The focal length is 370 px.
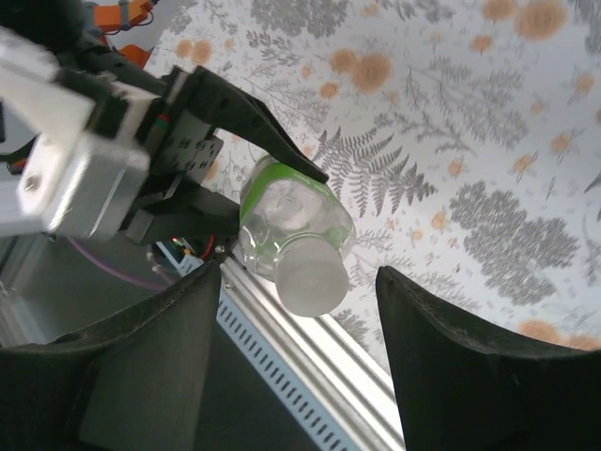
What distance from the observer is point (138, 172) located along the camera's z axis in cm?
14.3

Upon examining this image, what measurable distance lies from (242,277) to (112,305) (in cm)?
27.9

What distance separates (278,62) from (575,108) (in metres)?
0.348

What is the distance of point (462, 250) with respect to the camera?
15.04 inches

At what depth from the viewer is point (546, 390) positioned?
51 millimetres

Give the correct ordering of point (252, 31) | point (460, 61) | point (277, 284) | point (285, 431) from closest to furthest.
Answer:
point (277, 284)
point (460, 61)
point (285, 431)
point (252, 31)

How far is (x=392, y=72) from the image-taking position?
428 mm

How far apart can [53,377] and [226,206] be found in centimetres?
22.1

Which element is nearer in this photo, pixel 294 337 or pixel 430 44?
pixel 430 44

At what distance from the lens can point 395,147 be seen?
42.1 centimetres

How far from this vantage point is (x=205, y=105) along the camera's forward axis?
181 mm

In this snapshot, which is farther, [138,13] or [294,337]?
[138,13]

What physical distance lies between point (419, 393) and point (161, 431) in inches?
2.52

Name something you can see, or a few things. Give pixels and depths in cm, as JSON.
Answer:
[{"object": "white cap", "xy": [310, 280], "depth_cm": 16.1}]

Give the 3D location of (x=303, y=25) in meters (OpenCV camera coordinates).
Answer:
(0.002, -0.263, 0.486)

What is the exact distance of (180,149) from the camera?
20.8 cm

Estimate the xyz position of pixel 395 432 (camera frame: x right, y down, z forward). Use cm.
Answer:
(10.3, 22.9, 40.2)

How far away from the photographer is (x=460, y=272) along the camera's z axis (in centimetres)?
38.2
